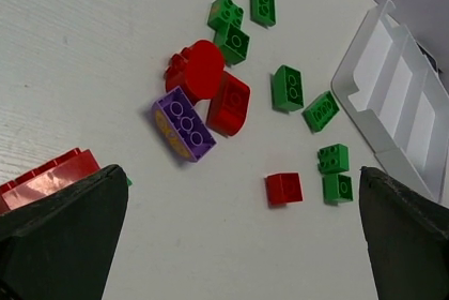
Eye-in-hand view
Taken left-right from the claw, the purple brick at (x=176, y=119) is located 6.6 centimetres left.
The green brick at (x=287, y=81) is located 35.5 centimetres from the end effector's fingertips.
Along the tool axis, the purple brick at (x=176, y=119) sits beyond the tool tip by 15.9 centimetres.
